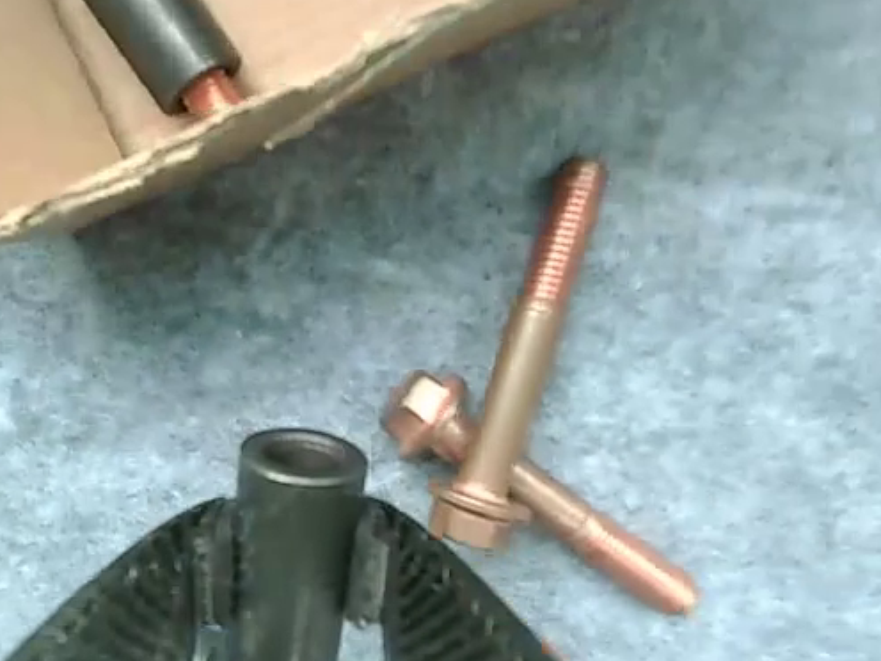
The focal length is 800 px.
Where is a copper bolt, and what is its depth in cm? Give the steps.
Pixel: (469, 507)
Endpoints: (469, 539), (559, 170)
Apparent span = sqrt((559 - 469)^2 + (539 - 170)^2) = 380 px
True span ≈ 7.1 cm
Distance = focal length * true span / apparent span = 800 * 7.1 / 380 = 14.9 cm
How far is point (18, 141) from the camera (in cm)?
14.1
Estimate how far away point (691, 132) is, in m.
0.148
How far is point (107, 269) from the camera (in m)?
0.172
